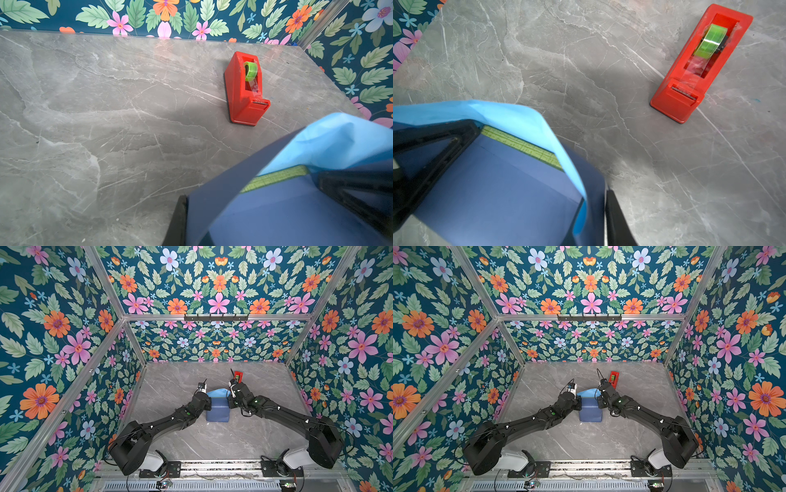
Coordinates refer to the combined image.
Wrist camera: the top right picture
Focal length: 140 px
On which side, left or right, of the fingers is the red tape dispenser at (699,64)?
Right.
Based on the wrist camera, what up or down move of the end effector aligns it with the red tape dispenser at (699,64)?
0.066 m up.
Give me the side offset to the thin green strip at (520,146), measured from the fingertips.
0.065 m to the left.
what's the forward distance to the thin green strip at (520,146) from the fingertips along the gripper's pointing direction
Approx. 0.034 m.
